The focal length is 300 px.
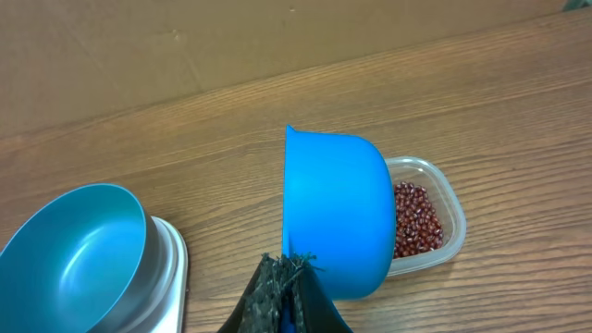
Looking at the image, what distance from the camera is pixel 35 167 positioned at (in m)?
0.53

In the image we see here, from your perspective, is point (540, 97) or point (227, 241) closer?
point (227, 241)

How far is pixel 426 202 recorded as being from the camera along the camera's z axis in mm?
324

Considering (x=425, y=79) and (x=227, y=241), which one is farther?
(x=425, y=79)

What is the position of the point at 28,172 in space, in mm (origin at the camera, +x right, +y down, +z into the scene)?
(-467, 13, 524)

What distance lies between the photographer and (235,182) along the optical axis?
435 mm

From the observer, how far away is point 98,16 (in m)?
0.44

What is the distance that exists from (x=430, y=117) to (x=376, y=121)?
78 mm

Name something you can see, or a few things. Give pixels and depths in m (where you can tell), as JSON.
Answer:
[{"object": "red-brown beans", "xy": [417, 217], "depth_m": 0.315}, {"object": "bowl", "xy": [75, 250], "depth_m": 0.362}, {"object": "blue scoop", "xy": [338, 208]}]

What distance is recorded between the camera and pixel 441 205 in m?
0.31

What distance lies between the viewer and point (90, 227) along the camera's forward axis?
369mm

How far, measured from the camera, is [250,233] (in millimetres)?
387

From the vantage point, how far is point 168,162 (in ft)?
1.57

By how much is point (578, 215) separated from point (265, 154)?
385mm

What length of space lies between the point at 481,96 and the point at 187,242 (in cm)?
47.2

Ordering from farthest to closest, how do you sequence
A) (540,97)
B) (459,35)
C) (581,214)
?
1. (459,35)
2. (540,97)
3. (581,214)

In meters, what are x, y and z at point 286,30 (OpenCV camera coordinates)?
(-0.011, -0.220, 0.488)
